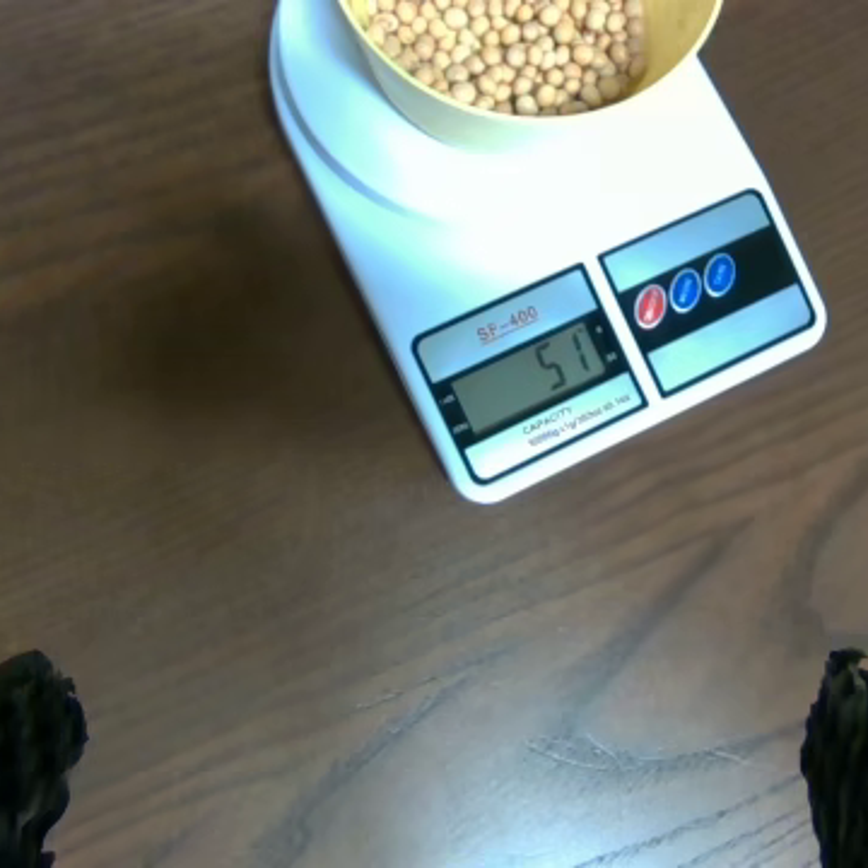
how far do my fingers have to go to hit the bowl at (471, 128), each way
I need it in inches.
0.2 inches right, then 2.0 inches up, then 7.1 inches forward
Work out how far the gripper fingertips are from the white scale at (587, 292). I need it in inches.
About 8.0 inches
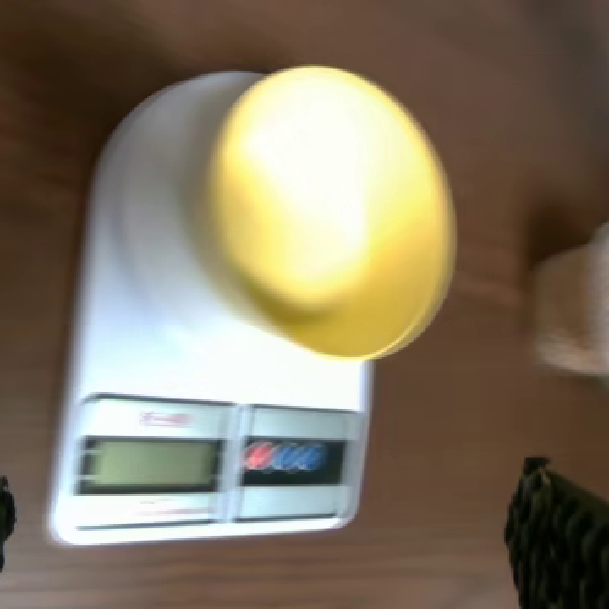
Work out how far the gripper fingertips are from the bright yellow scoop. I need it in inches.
About 7.5 inches
